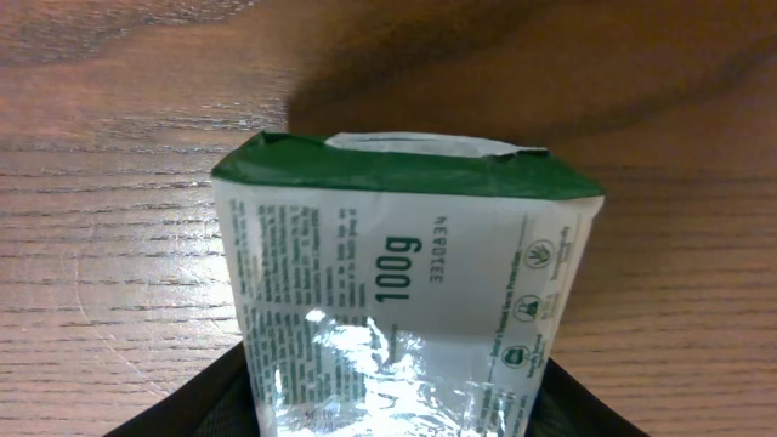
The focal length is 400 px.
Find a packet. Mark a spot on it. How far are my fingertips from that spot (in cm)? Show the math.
Where the fingertips would meet: pixel (384, 361), depth ~ 9.5 cm
Packet: pixel (406, 236), depth ~ 5.5 cm
Forward = object depth - fingertip depth = 5.5 - 9.5 = -4.0 cm
Right of the fingertips ~ 0.3 cm
Down from the fingertips ~ -3.2 cm
Straight-line distance = sqrt(forward**2 + right**2 + down**2) = sqrt((-4.0)**2 + 0.3**2 + (-3.2)**2) = 5.1 cm
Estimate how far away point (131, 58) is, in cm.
7.6
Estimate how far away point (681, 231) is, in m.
0.09
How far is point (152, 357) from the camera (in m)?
0.10
